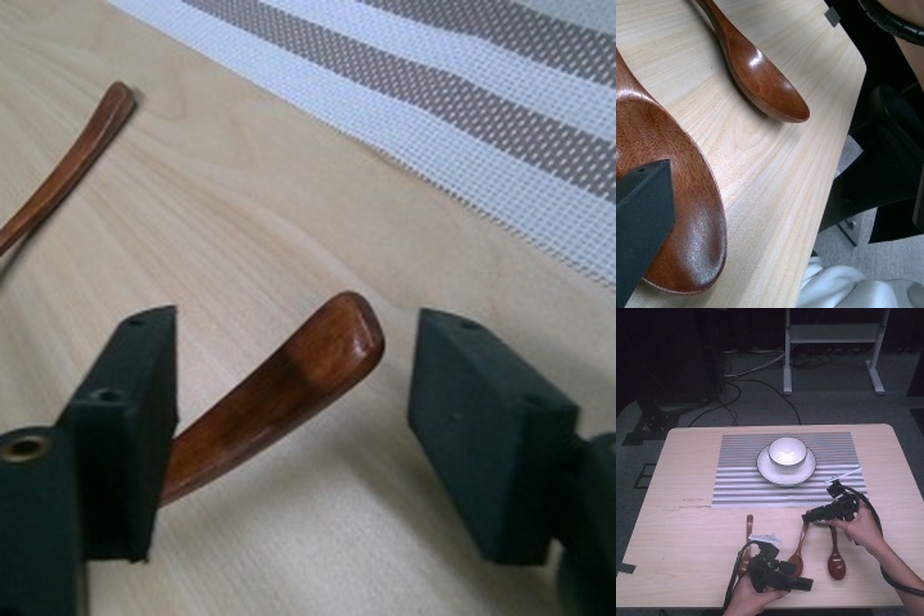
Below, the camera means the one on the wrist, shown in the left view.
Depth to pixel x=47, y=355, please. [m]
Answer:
About 0.188 m
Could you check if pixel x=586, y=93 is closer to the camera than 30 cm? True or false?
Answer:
True
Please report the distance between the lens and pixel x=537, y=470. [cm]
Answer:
About 7.2 cm
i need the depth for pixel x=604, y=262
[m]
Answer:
About 0.120 m
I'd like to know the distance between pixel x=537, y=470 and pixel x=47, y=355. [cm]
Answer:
About 16.7 cm
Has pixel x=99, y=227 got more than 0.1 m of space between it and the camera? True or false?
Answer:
True
